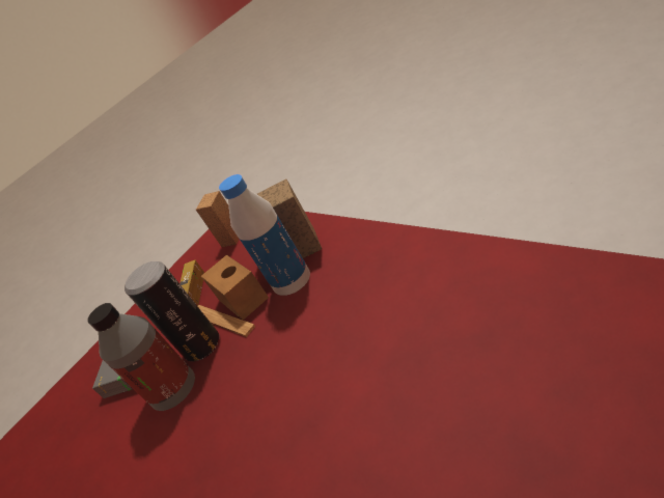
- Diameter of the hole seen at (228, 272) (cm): 2 centimeters
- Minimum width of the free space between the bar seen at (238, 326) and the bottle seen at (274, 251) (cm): 5 centimeters
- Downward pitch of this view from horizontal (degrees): 36°
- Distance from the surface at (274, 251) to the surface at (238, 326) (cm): 11 centimeters
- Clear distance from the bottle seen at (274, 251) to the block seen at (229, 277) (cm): 1 centimeter
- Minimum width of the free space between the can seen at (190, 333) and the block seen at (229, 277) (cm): 3 centimeters
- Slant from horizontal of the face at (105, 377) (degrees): 1°
